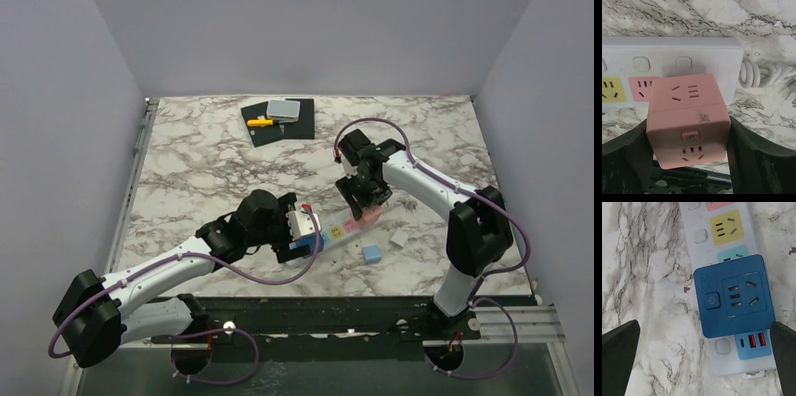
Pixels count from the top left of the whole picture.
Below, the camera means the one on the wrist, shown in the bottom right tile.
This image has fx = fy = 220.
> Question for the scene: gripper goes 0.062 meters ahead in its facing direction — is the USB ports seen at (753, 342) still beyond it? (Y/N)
N
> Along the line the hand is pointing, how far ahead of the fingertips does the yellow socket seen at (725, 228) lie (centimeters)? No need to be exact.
The yellow socket seen at (725, 228) is 14 centimeters ahead.
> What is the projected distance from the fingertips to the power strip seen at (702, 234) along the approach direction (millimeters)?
The power strip seen at (702, 234) is 135 millimeters ahead.
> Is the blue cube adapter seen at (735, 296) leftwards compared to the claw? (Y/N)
N
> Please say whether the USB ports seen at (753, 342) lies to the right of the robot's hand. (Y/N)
Y
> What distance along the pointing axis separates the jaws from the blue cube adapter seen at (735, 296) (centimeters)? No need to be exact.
Something like 3 centimeters.
